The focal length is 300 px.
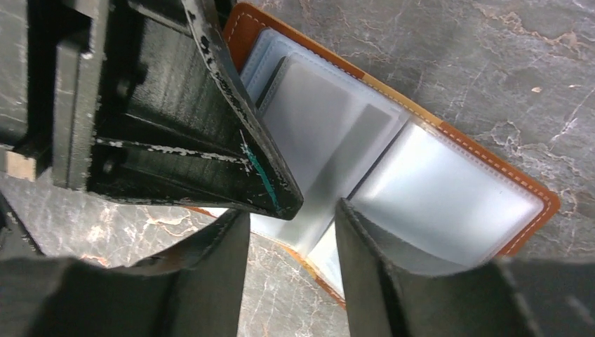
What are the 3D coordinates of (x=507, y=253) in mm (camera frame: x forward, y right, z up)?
(125, 88, -35)

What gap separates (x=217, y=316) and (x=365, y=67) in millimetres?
136

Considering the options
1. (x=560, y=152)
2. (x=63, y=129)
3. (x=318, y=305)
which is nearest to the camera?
(x=63, y=129)

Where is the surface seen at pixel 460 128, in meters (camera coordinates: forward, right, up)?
(0.142, 0.078, 0.019)

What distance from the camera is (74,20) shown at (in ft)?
0.26

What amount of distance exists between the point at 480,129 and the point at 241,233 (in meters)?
0.12

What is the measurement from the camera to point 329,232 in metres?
0.15

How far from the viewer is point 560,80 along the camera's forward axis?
0.13 metres

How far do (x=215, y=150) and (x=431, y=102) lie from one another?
10.6 cm

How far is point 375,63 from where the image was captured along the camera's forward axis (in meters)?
0.16

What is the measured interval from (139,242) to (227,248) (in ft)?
0.54

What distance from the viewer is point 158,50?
88mm

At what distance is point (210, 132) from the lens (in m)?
0.11

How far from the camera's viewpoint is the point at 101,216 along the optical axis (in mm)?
245

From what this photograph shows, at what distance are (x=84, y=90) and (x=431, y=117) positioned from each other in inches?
4.83

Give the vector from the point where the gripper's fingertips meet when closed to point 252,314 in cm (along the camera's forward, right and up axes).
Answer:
(3.5, -2.5, -7.2)

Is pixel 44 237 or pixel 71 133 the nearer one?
pixel 71 133

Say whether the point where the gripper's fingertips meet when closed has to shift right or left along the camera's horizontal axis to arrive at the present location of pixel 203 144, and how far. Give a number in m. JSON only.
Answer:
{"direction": "left", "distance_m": 0.031}

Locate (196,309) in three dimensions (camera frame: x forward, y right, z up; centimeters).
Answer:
(6.7, -2.2, -3.1)

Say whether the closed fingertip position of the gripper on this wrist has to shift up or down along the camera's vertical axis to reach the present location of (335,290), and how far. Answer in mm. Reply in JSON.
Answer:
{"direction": "down", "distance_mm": 47}

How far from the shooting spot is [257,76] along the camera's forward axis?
11.5 centimetres

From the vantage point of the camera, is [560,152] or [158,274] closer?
[158,274]

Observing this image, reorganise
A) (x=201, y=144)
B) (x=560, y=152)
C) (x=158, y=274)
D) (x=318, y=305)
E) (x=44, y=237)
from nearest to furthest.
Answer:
(x=158, y=274), (x=201, y=144), (x=560, y=152), (x=318, y=305), (x=44, y=237)

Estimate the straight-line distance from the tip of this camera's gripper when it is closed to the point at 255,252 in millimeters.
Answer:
51

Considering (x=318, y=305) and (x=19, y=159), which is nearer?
(x=19, y=159)

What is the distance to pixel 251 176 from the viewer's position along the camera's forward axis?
11.8 cm

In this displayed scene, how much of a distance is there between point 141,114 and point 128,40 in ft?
0.08
